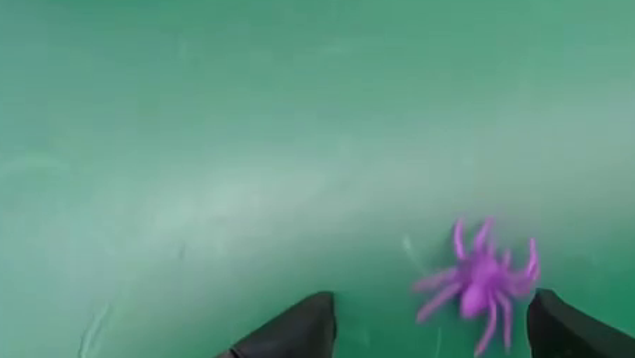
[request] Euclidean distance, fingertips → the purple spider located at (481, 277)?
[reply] 1.6cm
